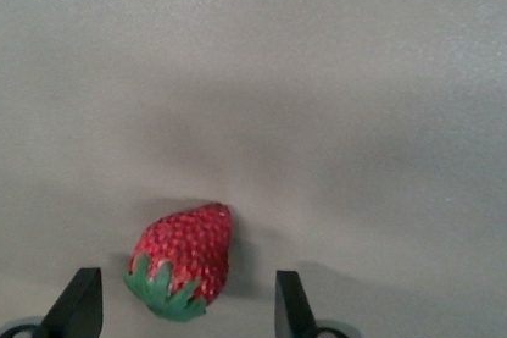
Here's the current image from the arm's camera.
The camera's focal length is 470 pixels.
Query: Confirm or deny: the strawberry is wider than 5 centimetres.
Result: no
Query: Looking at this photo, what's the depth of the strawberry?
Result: The camera is separated from the strawberry by 14 centimetres.
